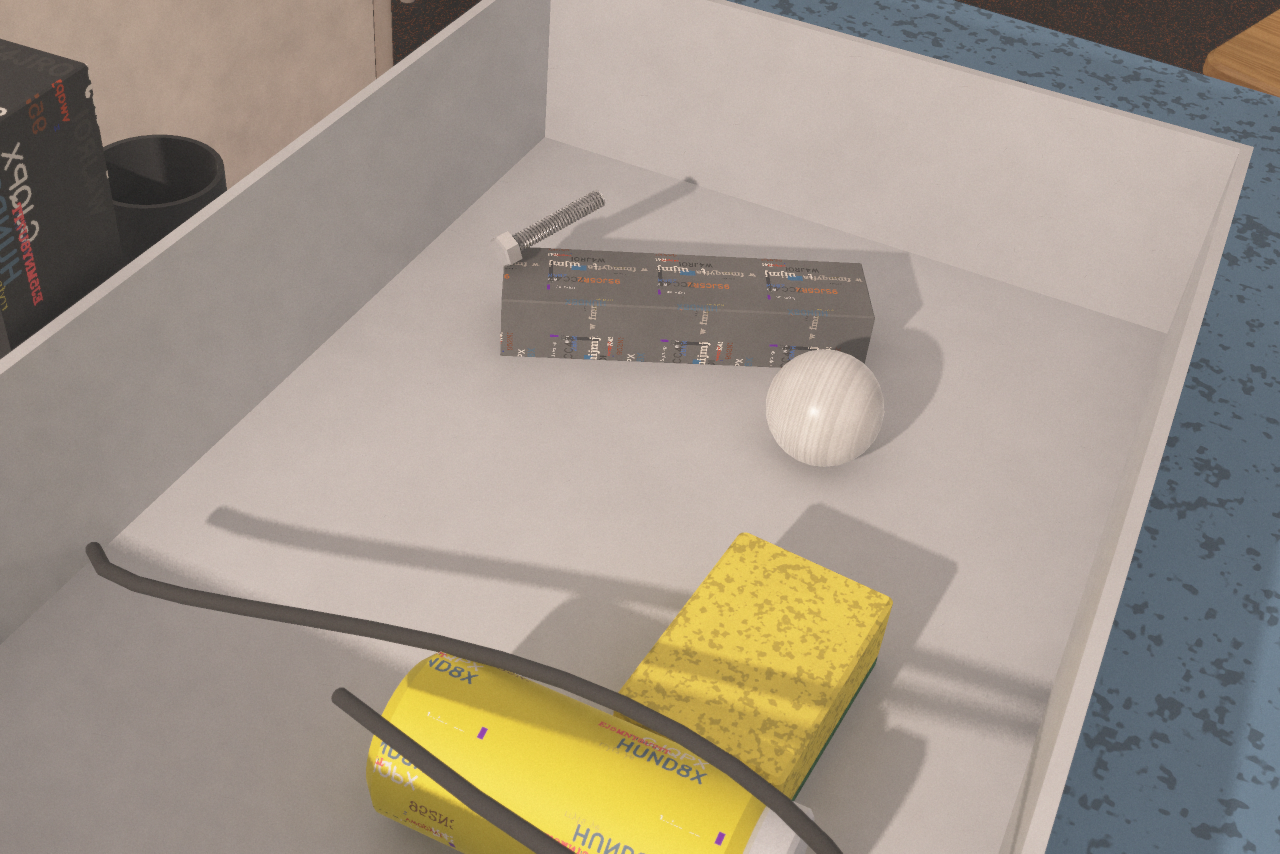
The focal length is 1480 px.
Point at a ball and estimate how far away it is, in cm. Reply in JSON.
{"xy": [824, 408], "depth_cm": 67.8}
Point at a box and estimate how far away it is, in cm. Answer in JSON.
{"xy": [681, 308], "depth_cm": 74.3}
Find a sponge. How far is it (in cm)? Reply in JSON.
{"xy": [765, 659], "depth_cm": 56.9}
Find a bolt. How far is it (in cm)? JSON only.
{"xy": [545, 227], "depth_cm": 75.7}
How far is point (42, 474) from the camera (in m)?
0.58
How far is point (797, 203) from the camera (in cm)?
87.4
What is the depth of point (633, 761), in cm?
50.0
